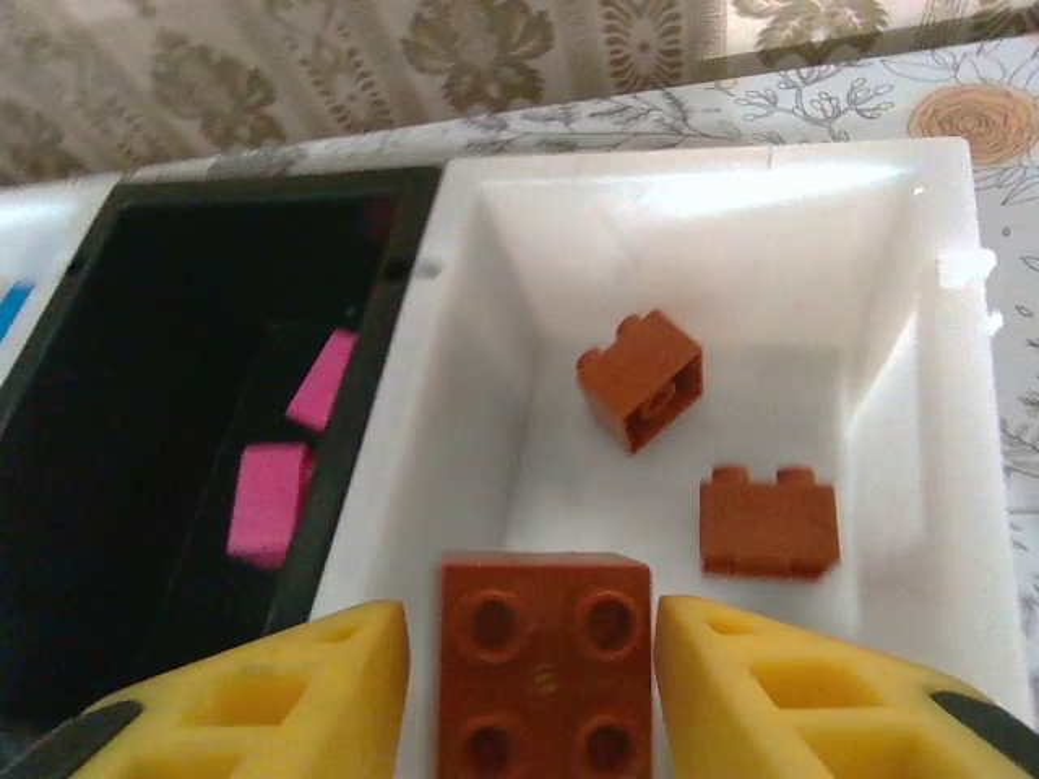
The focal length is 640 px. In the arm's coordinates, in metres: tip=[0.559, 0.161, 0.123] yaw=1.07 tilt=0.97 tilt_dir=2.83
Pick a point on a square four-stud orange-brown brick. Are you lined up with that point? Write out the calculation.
Square four-stud orange-brown brick: pixel (544, 658)
Spot straight below the gripper: (532, 630)
Gap right in the picture ≈ 0.004 m
Gap up in the picture ≈ -0.005 m
Picture right, in the arm's axes = (cos(yaw), sin(yaw)) = (cos(1.07), sin(1.07)) = (0.480, 0.877)
Picture up, in the arm's axes = (-sin(yaw), cos(yaw)) = (-0.877, 0.480)
Move = gap right × picture right + gap up × picture up = 0.004 × (0.480, 0.877) + (-0.005) × (-0.877, 0.480) = (0.006, 0.001) m
New position = tip + move = (0.559, 0.161) + (0.006, 0.001) = (0.565, 0.162) m
Distance to move = √(0.006² + 0.001²) = 0.006 m
Lined up (within 0.02 m)? 0.006 < 0.02, so yes
